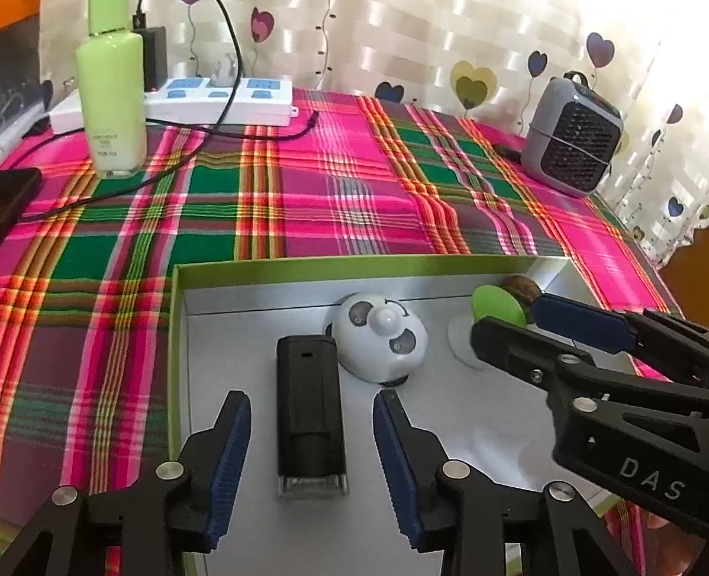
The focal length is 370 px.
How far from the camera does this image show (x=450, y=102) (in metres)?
0.485

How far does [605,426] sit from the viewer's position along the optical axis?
0.070 m

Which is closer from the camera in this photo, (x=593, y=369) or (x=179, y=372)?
(x=593, y=369)

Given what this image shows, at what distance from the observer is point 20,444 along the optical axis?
9.8 cm

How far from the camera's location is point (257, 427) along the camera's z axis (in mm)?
138

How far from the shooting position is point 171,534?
54mm

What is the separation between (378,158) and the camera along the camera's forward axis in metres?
0.310

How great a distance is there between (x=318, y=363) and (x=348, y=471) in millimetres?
47

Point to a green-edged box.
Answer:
[184,355]

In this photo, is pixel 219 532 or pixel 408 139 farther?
pixel 408 139

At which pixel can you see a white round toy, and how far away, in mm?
[380,335], 160 mm

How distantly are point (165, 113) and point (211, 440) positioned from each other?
0.310 metres

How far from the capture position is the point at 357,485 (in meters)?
0.132

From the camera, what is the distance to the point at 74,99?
0.261 meters

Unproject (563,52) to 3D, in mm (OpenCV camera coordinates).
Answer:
(339, -369, 415)

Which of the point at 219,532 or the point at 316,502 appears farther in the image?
the point at 316,502

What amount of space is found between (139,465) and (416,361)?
0.418 ft

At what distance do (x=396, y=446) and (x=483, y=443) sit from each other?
91 millimetres

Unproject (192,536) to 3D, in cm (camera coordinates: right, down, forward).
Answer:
(-3.2, 5.1, 5.6)
